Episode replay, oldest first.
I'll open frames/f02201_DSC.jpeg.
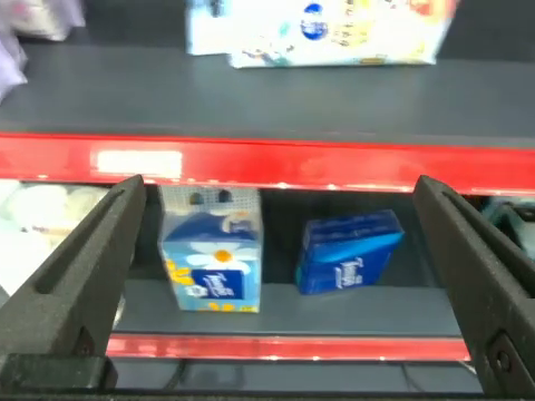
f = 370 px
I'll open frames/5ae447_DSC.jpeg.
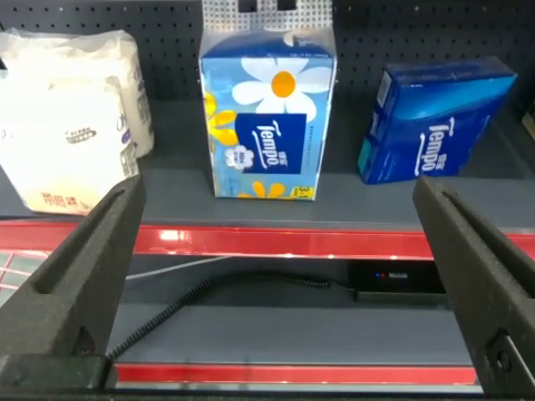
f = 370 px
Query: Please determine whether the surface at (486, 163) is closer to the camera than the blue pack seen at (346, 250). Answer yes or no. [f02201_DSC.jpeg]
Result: yes
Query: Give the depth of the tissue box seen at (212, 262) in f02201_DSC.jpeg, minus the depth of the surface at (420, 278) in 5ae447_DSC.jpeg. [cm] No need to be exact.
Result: -32 centimeters
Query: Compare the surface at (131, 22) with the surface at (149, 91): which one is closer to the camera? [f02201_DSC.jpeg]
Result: the surface at (149, 91)
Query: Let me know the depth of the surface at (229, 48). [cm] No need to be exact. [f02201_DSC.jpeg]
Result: roughly 36 centimeters
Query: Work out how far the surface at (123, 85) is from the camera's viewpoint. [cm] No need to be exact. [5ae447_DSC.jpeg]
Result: roughly 46 centimeters
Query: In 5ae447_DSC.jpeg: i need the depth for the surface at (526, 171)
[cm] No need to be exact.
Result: roughly 55 centimeters
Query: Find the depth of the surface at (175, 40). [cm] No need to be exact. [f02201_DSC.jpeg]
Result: roughly 40 centimeters
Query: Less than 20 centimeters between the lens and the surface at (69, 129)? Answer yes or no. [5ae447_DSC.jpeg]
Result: no
